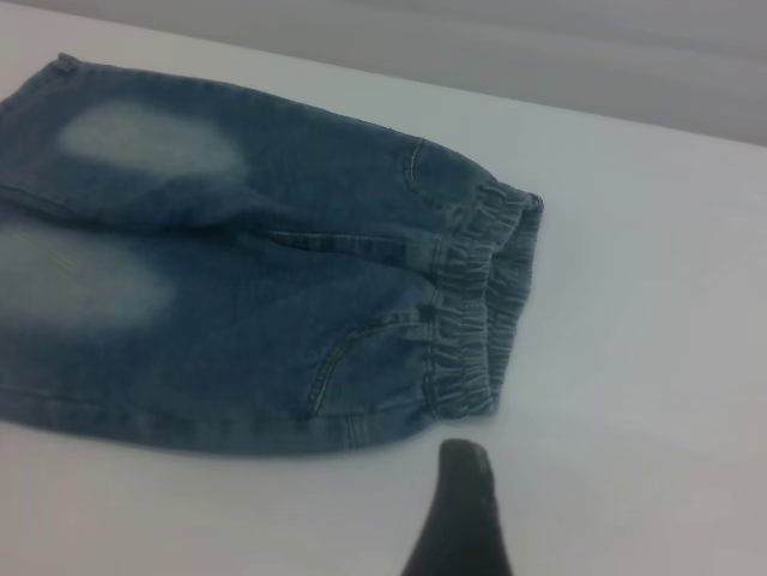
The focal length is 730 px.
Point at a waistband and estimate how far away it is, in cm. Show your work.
Pixel: (473, 312)
Edges: (437, 294), (521, 308)
Span in the image = √((521 - 437)² + (308 - 294)²) = 85 px
Actual span ≈ 6.7 cm
Distance = focal length × actual span / span in the image = 730 × 6.7 / 85 = 57.5 cm
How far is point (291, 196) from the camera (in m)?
0.606
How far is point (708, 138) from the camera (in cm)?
71.1
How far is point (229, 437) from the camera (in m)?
0.464
